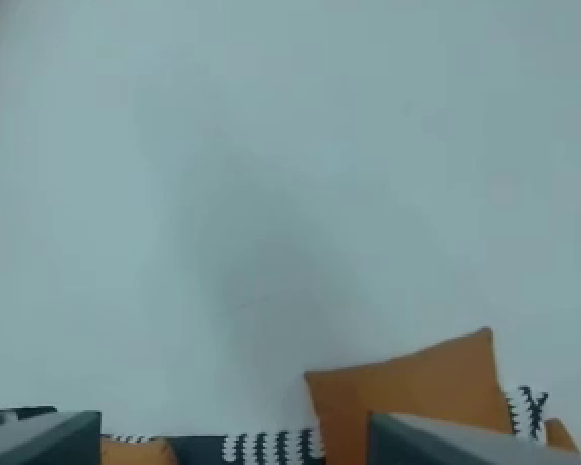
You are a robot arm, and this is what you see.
Query: Please tell me whether the point at (478, 262) or the point at (119, 54) is farther from the camera. Use a full sentence.
Result: Between the point at (478, 262) and the point at (119, 54), the greater distance from the camera belongs to the point at (119, 54).
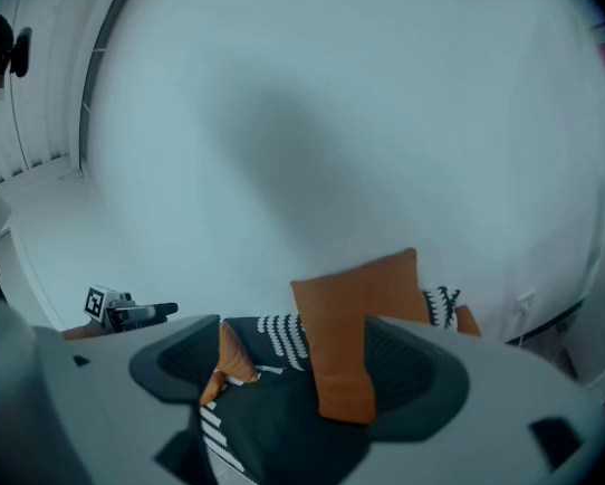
Query: Please tell me whether the point at (303, 240) or the point at (299, 368) is farther from the camera. Use a full sentence.
Result: Between the point at (303, 240) and the point at (299, 368), the greater distance from the camera belongs to the point at (299, 368).
